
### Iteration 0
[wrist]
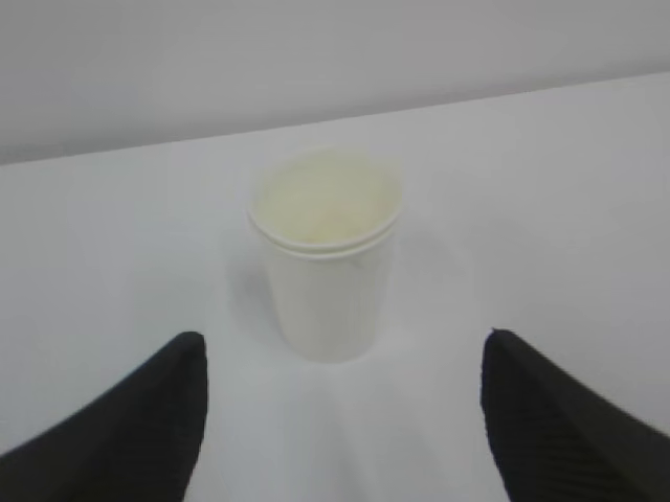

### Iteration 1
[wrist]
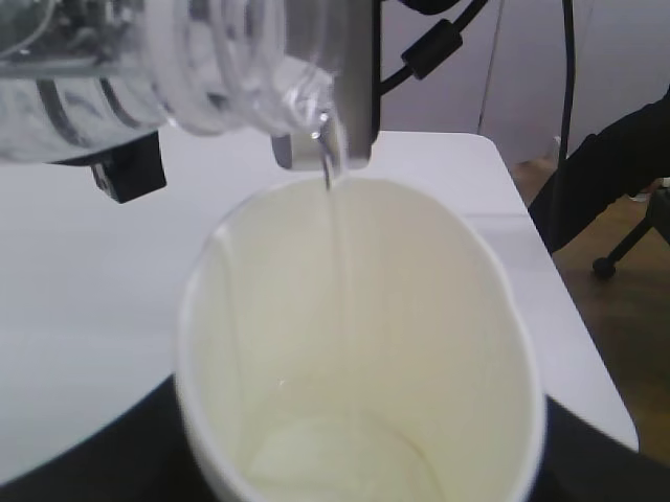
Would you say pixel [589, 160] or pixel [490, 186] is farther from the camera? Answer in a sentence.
That would be pixel [589, 160].
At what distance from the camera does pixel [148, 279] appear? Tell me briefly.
34.3 centimeters or so.
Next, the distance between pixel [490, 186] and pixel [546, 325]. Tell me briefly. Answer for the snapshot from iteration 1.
About 17.5 centimeters, straight-line.
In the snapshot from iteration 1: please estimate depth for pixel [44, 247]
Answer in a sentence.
The depth is 37.2 centimeters.
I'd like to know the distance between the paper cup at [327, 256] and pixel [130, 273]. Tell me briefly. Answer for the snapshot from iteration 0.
Somewhere around 15.8 centimeters.
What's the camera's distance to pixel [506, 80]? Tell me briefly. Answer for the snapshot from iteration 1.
Somewhere near 162.9 centimeters.
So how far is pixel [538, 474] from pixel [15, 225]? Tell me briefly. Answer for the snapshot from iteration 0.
Roughly 35.0 centimeters.
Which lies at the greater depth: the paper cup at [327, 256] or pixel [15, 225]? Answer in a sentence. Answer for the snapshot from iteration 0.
Pixel [15, 225] is more distant.
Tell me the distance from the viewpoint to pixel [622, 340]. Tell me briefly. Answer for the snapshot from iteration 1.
Estimated at 114.2 centimeters.
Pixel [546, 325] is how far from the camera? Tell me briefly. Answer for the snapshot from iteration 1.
Somewhere near 30.9 centimeters.
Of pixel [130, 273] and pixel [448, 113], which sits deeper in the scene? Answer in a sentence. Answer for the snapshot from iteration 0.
Pixel [448, 113] sits farther back.
